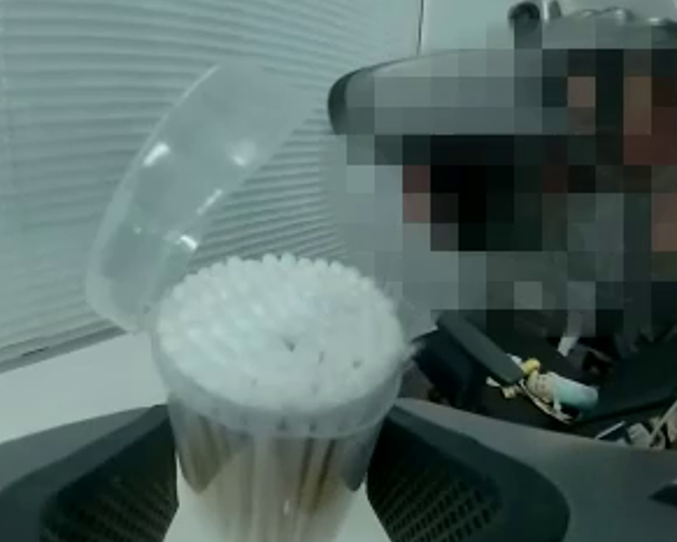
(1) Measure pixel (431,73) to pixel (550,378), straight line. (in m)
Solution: 1.103
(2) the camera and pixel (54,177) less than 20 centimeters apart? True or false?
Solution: false
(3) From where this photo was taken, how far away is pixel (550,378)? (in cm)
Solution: 95.5
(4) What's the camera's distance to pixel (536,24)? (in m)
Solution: 0.136
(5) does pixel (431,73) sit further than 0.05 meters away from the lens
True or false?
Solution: true
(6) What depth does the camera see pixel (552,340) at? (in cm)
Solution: 116.9
